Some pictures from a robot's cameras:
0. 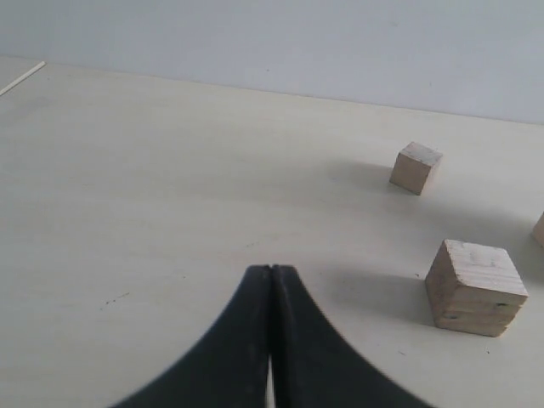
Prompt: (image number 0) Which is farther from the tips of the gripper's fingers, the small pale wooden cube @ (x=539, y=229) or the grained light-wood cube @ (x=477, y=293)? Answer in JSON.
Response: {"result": "small pale wooden cube"}

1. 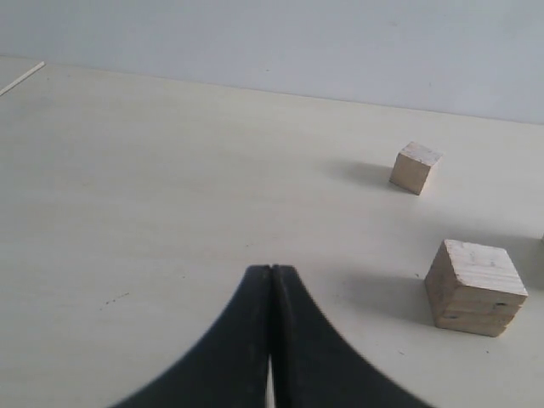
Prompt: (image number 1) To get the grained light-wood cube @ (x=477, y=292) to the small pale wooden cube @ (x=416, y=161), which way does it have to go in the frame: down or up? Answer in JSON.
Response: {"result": "up"}

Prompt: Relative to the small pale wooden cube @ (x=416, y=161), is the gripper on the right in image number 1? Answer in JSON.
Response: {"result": false}

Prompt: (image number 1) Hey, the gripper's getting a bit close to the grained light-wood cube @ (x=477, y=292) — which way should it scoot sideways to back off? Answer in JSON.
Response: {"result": "left"}

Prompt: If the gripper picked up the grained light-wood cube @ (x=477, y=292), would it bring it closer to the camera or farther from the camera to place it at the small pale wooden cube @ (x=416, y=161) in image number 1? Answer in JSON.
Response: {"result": "farther"}

